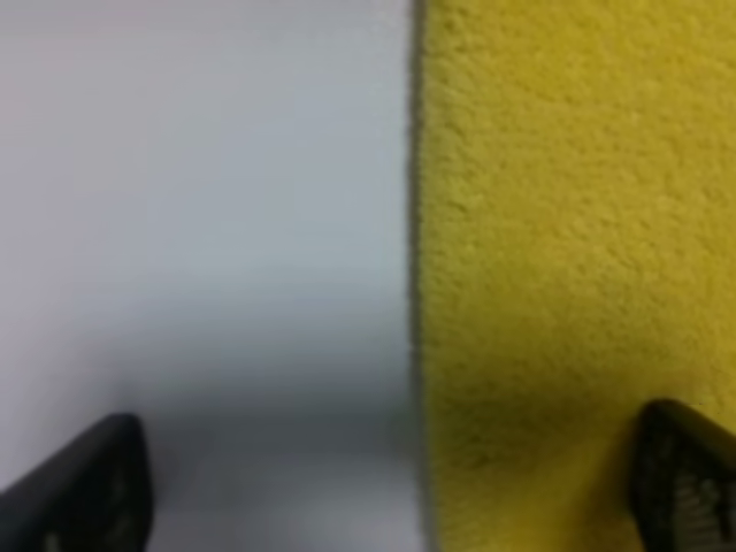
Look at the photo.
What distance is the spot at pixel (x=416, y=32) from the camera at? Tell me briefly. It's roughly 10 cm from the lens.
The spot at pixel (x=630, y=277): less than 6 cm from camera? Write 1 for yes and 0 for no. 0
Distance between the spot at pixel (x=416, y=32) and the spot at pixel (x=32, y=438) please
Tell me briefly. ~9 cm
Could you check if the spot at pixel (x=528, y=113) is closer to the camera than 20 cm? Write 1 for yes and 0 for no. 1
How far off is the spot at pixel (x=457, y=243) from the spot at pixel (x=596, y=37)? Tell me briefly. It comes to 3 cm.
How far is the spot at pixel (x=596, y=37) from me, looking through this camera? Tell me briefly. The depth is 10 cm.
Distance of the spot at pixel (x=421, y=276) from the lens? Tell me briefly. Roughly 11 cm.
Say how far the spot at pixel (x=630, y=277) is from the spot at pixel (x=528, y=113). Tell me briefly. Just about 3 cm.
